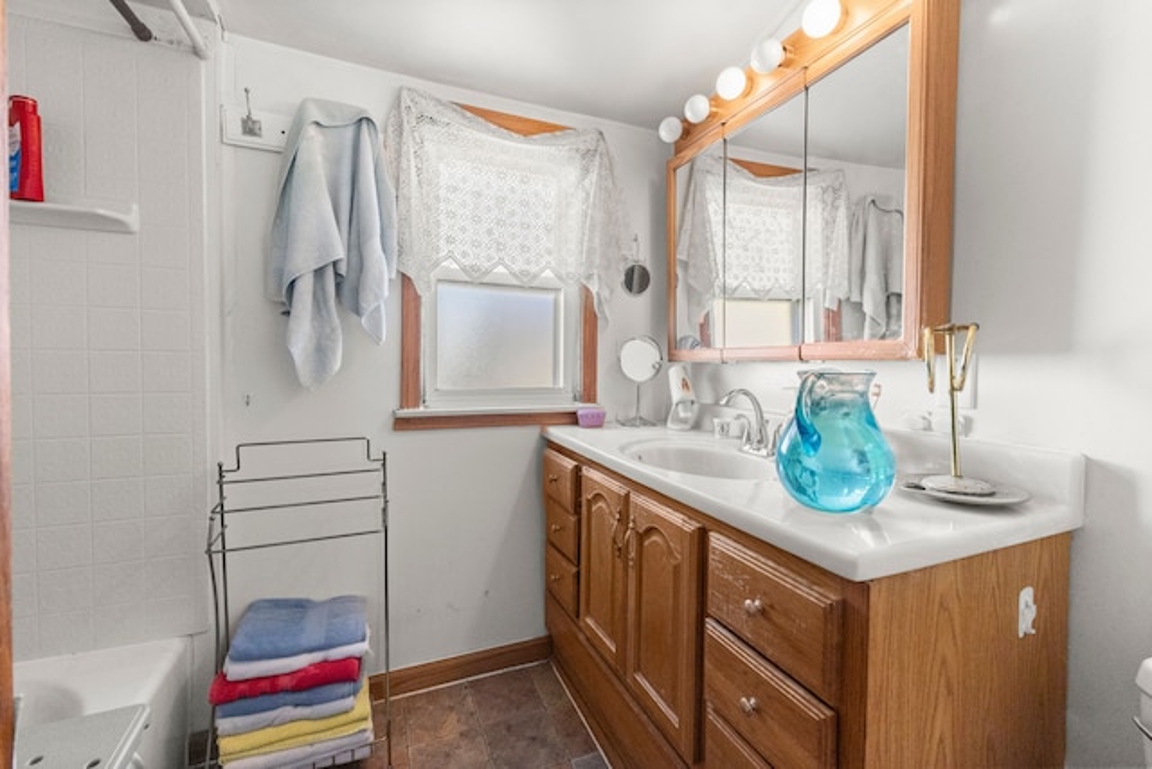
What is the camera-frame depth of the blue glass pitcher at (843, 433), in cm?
91.0
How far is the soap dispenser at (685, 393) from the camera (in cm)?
193.3
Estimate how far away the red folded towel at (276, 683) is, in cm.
132.1
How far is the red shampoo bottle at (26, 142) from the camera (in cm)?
123.5
